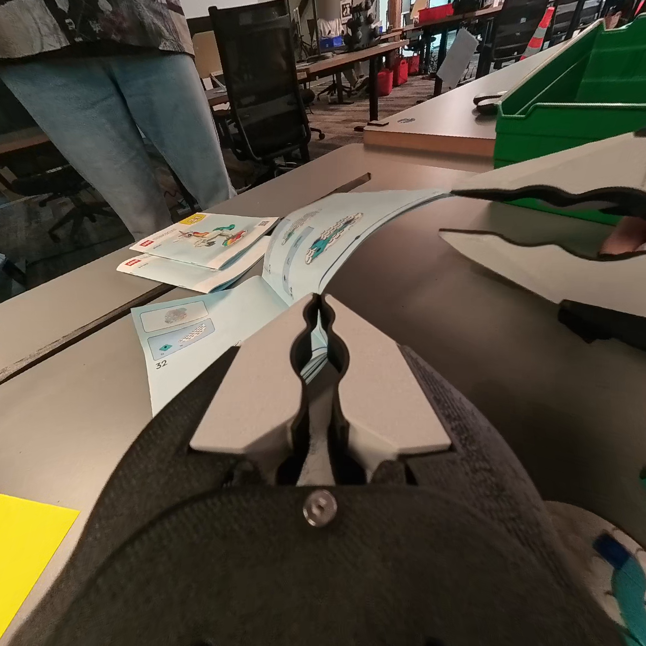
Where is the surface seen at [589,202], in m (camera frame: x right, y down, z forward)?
(0.131, -0.059, 0.133)

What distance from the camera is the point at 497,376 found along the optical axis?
17.7 centimetres

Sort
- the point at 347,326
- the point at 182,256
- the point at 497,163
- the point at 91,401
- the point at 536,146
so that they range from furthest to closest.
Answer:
the point at 182,256 → the point at 497,163 → the point at 536,146 → the point at 91,401 → the point at 347,326

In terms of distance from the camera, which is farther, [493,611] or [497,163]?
[497,163]

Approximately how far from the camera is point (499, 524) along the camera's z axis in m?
0.05

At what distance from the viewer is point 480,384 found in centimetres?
17.5

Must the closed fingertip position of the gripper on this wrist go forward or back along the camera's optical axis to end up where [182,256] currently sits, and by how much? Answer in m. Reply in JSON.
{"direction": "forward", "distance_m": 0.186}

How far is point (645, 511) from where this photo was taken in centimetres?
12.2

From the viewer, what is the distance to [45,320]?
302mm

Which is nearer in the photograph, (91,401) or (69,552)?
(69,552)

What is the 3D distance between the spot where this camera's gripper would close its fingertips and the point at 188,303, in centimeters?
18.5

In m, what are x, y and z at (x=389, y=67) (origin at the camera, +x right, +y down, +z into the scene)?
(1.208, -4.638, 4.926)

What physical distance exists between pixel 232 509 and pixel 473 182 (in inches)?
6.41

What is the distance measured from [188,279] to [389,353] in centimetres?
28.0

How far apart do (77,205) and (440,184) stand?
2.76m

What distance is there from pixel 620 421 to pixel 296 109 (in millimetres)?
2185

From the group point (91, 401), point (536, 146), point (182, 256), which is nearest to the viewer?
point (91, 401)

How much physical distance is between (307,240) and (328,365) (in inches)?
3.73

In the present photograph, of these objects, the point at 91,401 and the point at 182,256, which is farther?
the point at 182,256

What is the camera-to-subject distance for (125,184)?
77.0 cm

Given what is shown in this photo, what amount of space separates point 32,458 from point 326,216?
26.9cm

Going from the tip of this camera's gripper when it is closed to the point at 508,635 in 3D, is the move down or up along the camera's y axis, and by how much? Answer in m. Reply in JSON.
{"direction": "down", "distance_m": 0.058}

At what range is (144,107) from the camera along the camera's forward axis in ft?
2.29

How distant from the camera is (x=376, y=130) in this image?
540 mm

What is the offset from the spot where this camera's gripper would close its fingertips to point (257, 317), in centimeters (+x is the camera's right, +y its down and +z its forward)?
(-5.8, 1.0, 8.7)

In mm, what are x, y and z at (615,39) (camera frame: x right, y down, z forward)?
(326, -316, 302)

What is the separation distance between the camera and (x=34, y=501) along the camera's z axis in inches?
6.59
